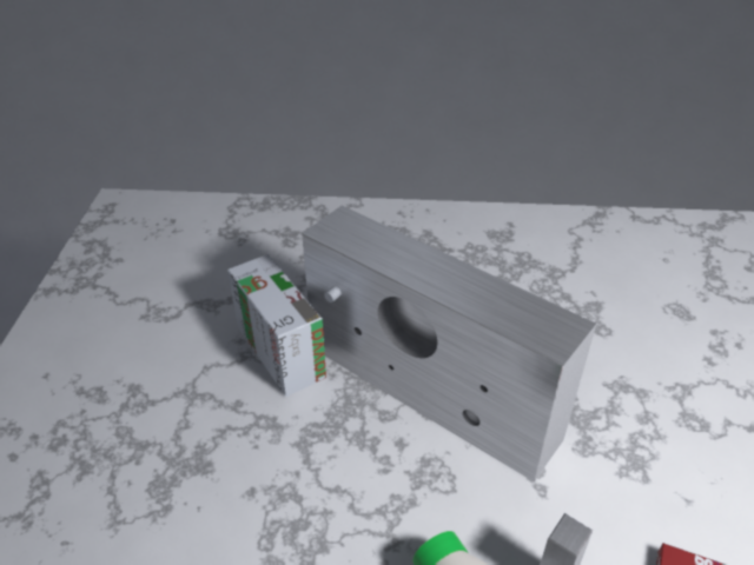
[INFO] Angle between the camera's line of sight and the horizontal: 41 degrees
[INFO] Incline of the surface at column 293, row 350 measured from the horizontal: 90 degrees
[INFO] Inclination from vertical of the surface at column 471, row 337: 0 degrees
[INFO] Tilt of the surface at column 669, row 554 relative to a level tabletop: 0 degrees
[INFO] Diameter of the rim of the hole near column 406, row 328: 2.0 inches
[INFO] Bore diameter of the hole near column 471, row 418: 0.6 inches
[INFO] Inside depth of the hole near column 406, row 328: 0.6 inches
